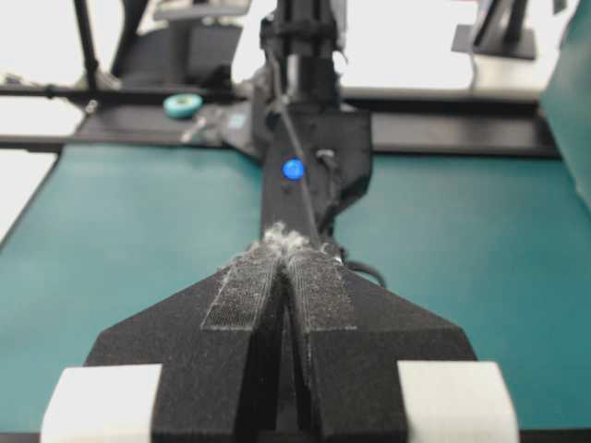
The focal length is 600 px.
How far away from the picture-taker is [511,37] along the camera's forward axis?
32.26 inches

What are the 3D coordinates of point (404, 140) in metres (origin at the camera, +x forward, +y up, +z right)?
(0.573, 0.085, 0.107)

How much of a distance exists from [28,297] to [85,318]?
0.048 m

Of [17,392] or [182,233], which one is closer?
[17,392]

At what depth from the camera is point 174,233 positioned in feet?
1.531

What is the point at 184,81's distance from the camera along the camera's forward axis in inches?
39.79

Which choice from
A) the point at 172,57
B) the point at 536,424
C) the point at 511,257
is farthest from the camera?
the point at 172,57

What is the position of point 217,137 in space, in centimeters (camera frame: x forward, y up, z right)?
(56.2, 8.7, -7.0)

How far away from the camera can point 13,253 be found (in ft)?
1.467

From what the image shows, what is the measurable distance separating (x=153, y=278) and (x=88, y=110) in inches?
10.44

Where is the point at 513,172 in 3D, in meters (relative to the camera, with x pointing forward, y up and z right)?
(0.541, 0.053, 0.200)

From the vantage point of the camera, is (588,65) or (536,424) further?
(588,65)

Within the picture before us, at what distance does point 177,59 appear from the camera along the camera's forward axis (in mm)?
1004

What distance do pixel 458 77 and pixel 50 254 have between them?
51.7cm

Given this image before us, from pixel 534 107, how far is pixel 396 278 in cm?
30.7

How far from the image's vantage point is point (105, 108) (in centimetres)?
61.8

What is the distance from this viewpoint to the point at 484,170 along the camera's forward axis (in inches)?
21.39

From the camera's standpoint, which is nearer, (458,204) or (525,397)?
(525,397)

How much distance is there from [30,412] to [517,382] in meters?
0.285

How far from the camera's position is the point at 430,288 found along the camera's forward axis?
422mm

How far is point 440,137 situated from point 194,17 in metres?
0.526

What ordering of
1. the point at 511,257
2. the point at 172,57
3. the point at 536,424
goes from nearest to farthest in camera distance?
the point at 536,424, the point at 511,257, the point at 172,57

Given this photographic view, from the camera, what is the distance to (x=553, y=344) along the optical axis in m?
0.382
